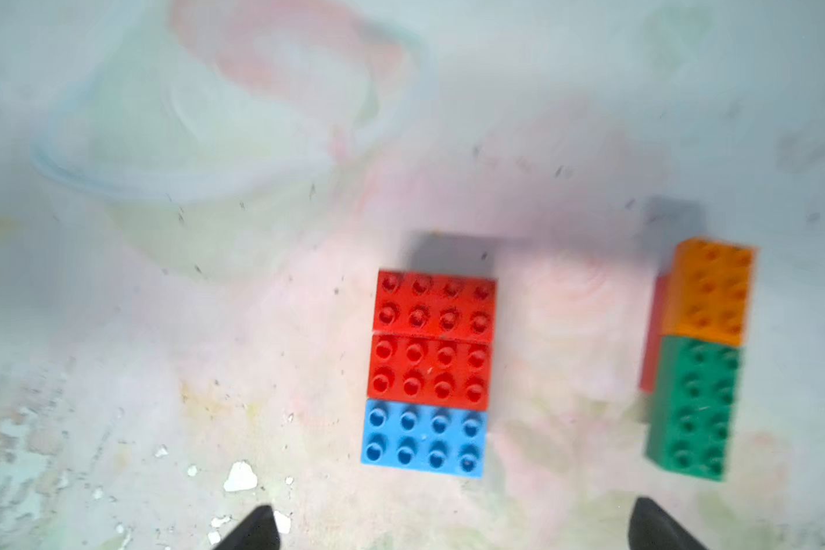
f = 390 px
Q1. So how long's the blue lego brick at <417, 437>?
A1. about 2.5 inches

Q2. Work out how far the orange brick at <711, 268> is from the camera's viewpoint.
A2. about 7.9 inches

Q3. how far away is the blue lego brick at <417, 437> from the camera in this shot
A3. about 8.0 inches

